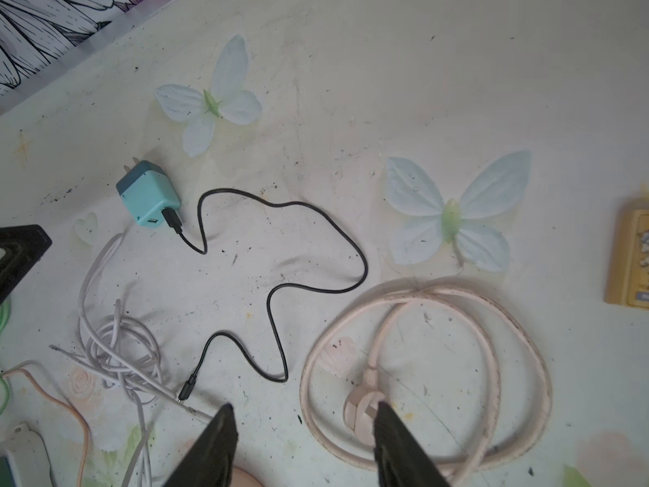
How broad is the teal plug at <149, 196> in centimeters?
4.5

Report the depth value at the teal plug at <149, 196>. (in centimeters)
25.4

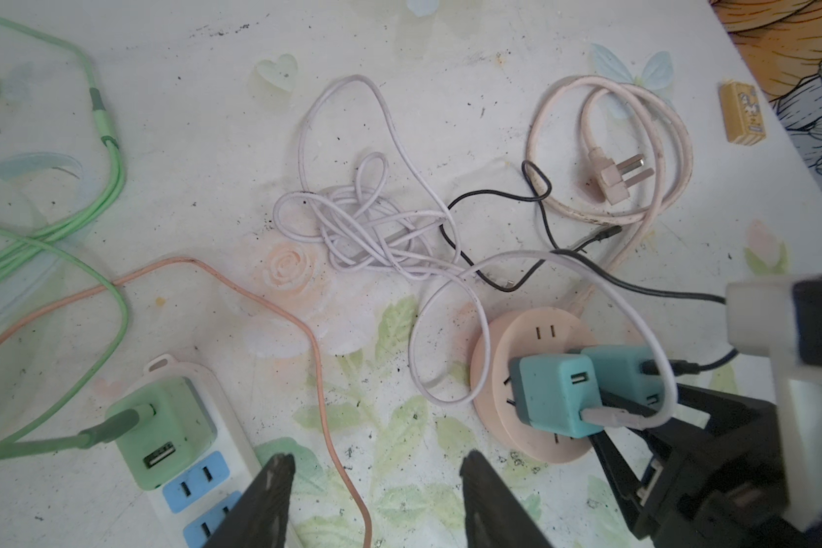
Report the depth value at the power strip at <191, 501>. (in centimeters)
18.5

